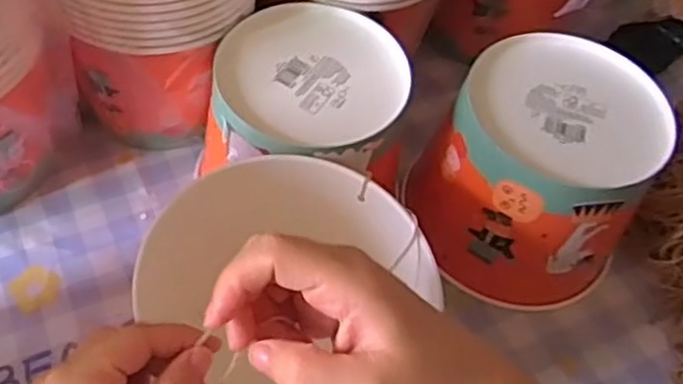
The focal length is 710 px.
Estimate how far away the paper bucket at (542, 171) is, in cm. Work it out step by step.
Edges: (610, 48), (468, 294)
Real size ≈ 20.0 cm
Apparent size = √((610 - 468)² + (294 - 48)²) = 284 px
Distance = focal length × real size / apparent size = 710 × 20.0 / 284 = 50.0 cm
